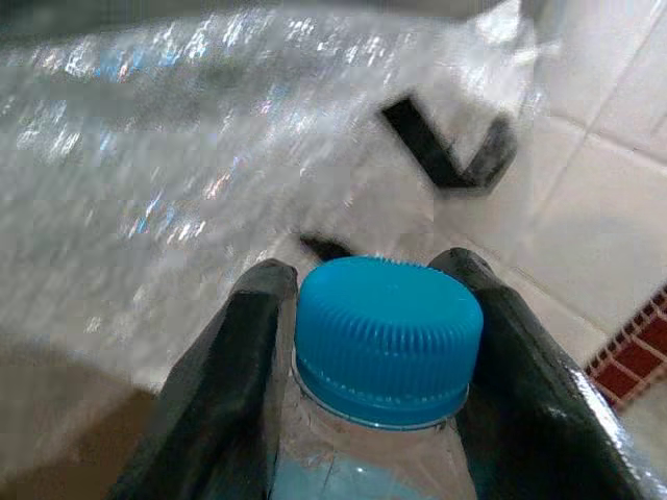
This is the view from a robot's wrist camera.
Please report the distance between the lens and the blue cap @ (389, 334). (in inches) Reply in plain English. Maybe 2.4 inches.
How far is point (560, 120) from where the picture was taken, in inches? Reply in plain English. Its depth is about 22.2 inches.
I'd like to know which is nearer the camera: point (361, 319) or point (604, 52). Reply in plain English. Point (361, 319) is closer to the camera.
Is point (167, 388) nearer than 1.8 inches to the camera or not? No.
